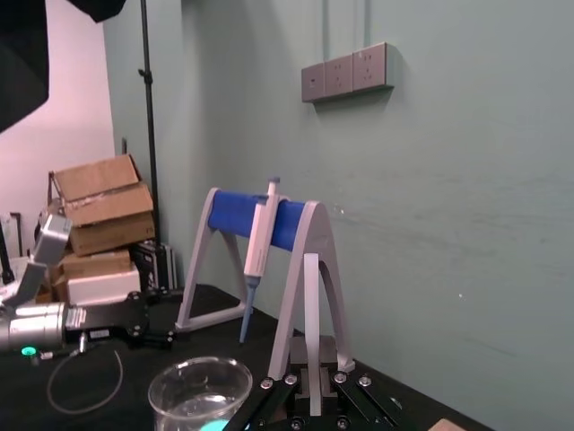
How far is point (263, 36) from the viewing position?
3.553 feet

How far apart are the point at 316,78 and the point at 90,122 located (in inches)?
80.03

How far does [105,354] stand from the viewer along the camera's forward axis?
1.951 ft

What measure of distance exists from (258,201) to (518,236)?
46.3 cm

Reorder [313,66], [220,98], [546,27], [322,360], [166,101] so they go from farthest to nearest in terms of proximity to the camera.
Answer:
[166,101]
[220,98]
[313,66]
[546,27]
[322,360]

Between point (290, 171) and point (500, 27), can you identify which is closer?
point (500, 27)

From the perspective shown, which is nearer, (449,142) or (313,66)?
(449,142)

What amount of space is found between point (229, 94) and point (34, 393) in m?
1.044

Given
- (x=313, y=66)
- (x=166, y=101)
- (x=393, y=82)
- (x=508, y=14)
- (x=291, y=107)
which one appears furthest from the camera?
(x=166, y=101)

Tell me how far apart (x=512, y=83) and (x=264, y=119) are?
0.708 metres

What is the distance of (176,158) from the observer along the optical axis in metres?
1.663

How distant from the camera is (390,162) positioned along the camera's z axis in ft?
2.612

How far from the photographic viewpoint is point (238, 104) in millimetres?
1228

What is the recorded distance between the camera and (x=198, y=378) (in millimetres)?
367

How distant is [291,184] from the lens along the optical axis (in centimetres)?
105.8

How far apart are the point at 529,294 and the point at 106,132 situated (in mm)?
2561

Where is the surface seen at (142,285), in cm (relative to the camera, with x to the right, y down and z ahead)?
(-76.7, 33.0, 181.9)

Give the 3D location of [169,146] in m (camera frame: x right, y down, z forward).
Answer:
(-0.582, -0.359, 1.702)

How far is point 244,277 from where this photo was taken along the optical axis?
29.77 inches

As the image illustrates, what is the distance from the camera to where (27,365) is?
56.3cm

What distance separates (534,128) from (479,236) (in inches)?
8.16

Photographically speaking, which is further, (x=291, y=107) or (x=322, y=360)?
(x=291, y=107)

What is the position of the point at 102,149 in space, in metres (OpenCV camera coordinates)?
(-1.286, -0.491, 2.403)
